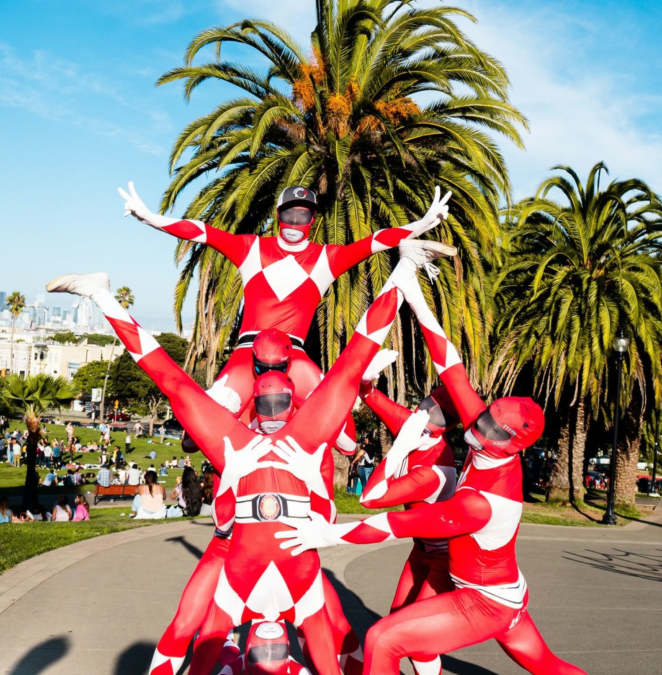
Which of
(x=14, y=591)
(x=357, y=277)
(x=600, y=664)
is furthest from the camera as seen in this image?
(x=357, y=277)

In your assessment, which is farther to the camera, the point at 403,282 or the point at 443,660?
the point at 443,660

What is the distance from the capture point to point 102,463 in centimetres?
3040

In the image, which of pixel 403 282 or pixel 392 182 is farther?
pixel 392 182

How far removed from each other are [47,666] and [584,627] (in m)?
5.18

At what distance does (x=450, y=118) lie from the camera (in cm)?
1548

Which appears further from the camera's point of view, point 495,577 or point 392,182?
point 392,182

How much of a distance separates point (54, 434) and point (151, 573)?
46.5 metres

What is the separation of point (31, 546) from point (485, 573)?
7.77 meters

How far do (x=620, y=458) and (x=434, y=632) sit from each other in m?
18.1

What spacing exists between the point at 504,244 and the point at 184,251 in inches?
269

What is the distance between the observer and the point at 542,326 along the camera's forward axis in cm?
1756

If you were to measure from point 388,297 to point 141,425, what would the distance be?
6531 centimetres

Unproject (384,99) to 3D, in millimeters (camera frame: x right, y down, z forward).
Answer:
(1043, -4632, 14973)

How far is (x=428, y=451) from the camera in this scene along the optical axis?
16.6 feet

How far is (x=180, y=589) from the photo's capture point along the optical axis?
840cm

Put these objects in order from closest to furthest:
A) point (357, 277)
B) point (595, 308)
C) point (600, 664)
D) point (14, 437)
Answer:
point (600, 664)
point (357, 277)
point (595, 308)
point (14, 437)

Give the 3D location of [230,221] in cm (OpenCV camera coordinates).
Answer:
(-194, -223, 1466)

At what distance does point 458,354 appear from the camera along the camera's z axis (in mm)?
5083

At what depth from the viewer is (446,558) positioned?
4.89 meters

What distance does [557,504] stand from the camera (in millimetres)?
19030

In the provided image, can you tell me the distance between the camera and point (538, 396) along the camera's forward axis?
1814cm

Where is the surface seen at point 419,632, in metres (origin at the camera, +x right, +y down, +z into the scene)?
(0.48, 1.60, 4.06)
